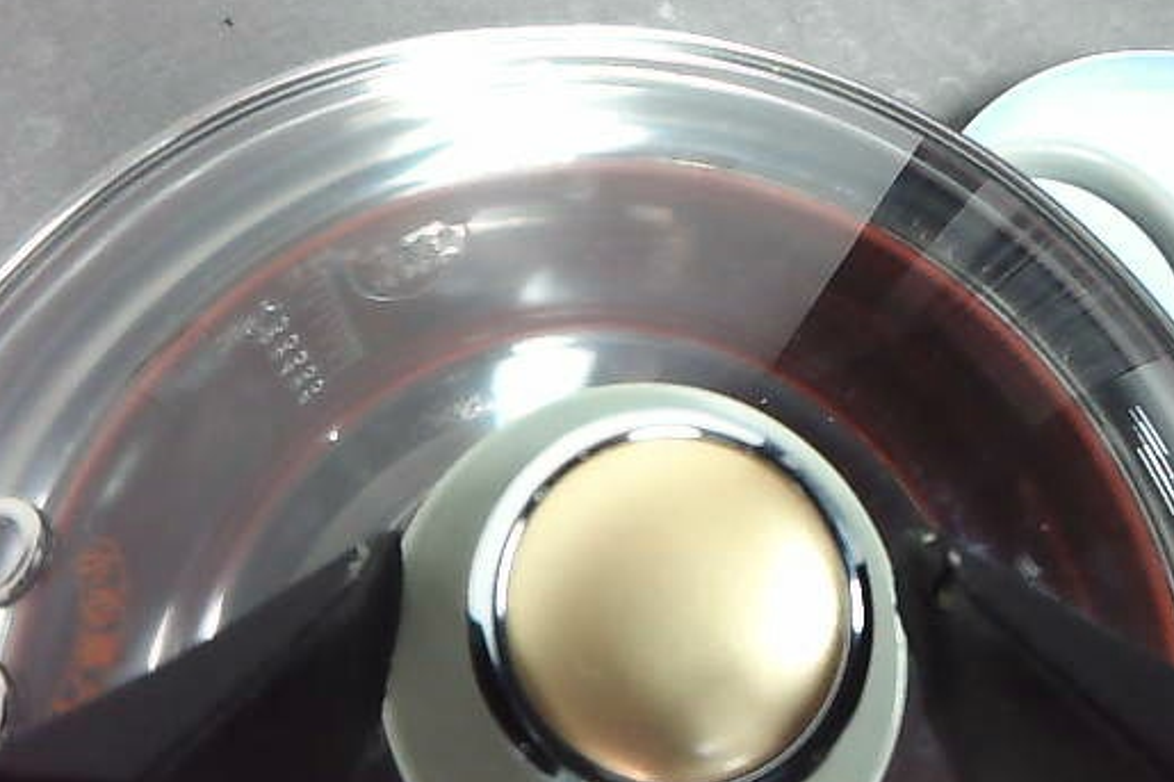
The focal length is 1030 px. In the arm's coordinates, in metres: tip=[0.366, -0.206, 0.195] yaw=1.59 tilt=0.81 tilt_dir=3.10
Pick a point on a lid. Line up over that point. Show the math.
Lid: at (420, 242)
Spot straight below the gripper: (652, 561)
Gap right in the image ≈ -0.044 m
Gap up in the image ≈ 0.082 m
Image right, in the arm's axes = (cos(yaw), sin(yaw)) = (cos(1.59), sin(1.59)) = (-0.019, 1.000)
Image up, in the arm's axes = (-sin(yaw), cos(yaw)) = (-1.000, -0.019)
Move = gap right × image right + gap up × image up = -0.044 × (-0.019, 1.000) + 0.082 × (-1.000, -0.019) = (-0.081, -0.046) m
Target = tip + move = (0.366, -0.206) + (-0.081, -0.046) = (0.285, -0.252) m
Length of the move = √((-0.081)² + (-0.046)²) = 0.093 m
Already lined up (within 0.02 m)? 0.093 ≥ 0.02, so no
